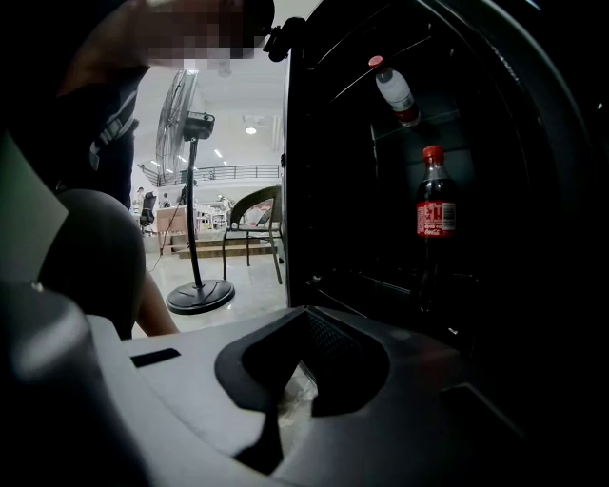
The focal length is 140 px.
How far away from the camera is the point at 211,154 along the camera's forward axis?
4452 millimetres

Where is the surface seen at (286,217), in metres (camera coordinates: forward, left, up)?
(0.305, 0.044, 0.052)

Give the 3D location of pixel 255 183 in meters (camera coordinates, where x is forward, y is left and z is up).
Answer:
(5.777, 2.241, 2.519)

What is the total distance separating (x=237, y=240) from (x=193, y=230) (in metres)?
1.36

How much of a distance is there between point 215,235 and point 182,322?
2124mm

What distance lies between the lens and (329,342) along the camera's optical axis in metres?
0.08

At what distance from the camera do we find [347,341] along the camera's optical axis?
0.237ft

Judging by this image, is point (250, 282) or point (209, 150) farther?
point (209, 150)

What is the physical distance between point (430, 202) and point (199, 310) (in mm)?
872

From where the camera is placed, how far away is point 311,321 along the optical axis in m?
0.10

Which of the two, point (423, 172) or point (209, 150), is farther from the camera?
point (209, 150)

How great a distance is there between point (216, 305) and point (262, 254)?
127.8cm

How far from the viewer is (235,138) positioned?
4.25 m

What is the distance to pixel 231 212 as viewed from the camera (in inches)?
34.25

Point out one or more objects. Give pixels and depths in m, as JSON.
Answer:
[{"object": "fridge", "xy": [436, 204], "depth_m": 0.144}]

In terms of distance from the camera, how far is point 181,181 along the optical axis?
4.22 m

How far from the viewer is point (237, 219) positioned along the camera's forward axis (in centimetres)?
90.4

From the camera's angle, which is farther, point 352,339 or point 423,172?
point 423,172
